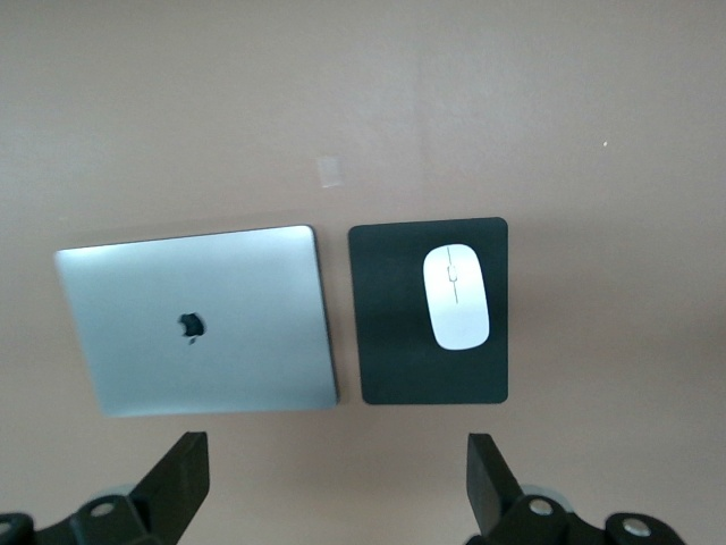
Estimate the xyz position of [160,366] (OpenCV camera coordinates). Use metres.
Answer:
(-0.245, 0.105, 0.520)

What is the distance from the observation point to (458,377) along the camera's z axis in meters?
0.49

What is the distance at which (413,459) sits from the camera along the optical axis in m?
0.52

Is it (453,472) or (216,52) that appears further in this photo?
(453,472)

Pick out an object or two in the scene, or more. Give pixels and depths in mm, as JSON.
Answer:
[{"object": "laptop", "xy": [199, 329], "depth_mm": 500}]

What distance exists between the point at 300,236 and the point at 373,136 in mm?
126

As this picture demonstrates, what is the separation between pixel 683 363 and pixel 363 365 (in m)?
0.34

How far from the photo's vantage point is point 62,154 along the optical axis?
18.71 inches

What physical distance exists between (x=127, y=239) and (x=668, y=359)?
599 mm

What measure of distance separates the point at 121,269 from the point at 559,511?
51.0 centimetres

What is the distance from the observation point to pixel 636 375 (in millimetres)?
463

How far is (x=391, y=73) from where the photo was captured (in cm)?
41.6

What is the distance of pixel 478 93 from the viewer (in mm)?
412

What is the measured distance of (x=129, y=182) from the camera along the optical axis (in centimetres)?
47.4

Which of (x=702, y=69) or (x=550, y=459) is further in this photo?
(x=550, y=459)

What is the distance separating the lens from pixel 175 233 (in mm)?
483

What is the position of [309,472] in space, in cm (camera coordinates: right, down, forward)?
(-7.1, 24.2, 54.2)

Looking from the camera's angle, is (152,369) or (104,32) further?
(152,369)
